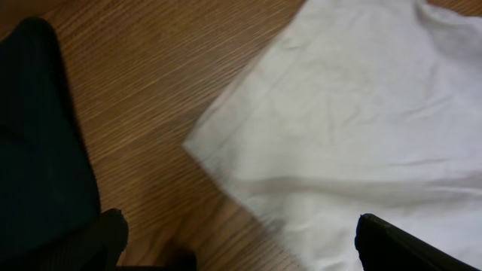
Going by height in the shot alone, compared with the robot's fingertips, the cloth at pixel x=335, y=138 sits higher.
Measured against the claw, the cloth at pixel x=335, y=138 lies right.
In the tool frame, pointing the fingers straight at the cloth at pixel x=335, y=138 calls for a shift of 0.10 m right and 0.04 m down.
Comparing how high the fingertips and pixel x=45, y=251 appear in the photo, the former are higher.
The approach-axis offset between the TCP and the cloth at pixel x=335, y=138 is 0.15 m.
